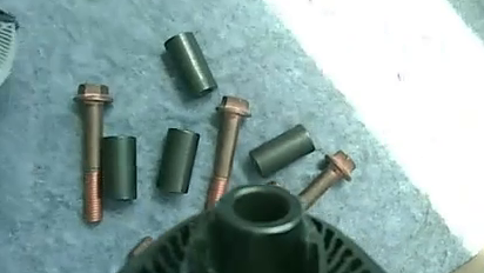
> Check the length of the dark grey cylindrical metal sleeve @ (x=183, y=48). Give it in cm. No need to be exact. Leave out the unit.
4
